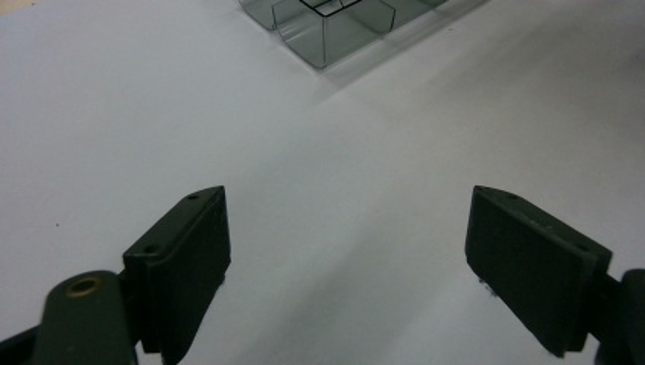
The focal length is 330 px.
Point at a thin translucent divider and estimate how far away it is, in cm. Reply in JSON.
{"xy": [326, 26], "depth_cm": 19.9}
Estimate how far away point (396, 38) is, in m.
0.250
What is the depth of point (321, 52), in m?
0.236
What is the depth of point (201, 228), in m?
0.081
